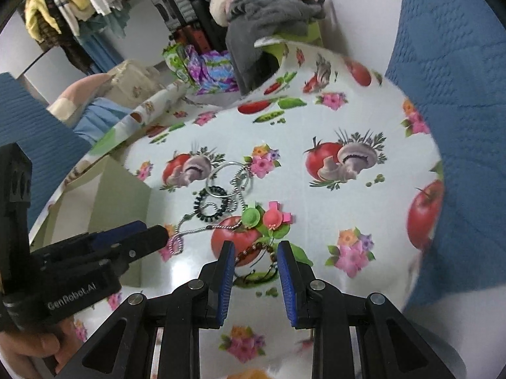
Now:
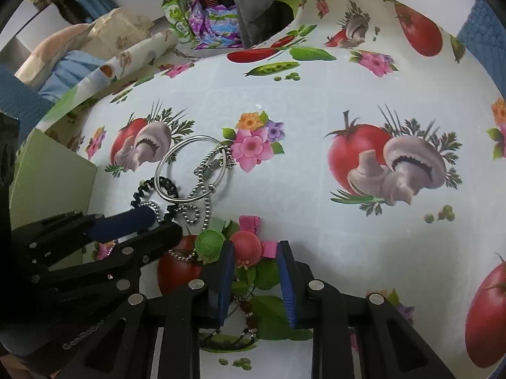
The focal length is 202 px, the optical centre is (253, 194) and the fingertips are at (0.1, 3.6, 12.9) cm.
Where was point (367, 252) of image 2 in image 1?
[334, 209]
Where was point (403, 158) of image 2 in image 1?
[349, 156]
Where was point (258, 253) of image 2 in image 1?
[280, 219]
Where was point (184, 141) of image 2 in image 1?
[220, 166]
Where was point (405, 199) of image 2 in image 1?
[352, 177]
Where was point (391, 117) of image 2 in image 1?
[342, 134]
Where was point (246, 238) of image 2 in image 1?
[272, 213]
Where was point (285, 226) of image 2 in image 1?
[287, 203]
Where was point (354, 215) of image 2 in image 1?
[323, 191]
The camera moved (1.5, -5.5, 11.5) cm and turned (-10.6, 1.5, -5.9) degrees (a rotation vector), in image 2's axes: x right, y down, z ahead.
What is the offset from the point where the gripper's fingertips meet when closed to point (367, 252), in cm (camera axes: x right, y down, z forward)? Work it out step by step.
In image 1: (334, 209)
Lens distortion: too large to triangulate
Estimated depth ≈ 11.8 cm
Right of the camera ≈ 7.9 cm
Down from the camera ≈ 4.0 cm
Offset = (right, down, depth) - fingertips = (7.9, 4.0, 11.8) - (0.1, 3.6, 12.9) = (7.8, 0.4, -1.1) cm
Between the fingers? no
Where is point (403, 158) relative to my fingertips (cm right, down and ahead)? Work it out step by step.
In image 1: (349, 156)
Lens distortion: too large to triangulate
Estimated depth ≈ 12.3 cm
Right of the camera ≈ 11.8 cm
Down from the camera ≈ -2.8 cm
Offset = (right, down, depth) - fingertips = (11.8, -2.8, 12.3) - (0.1, 3.6, 12.9) = (11.7, -6.4, -0.6) cm
Between the fingers? no
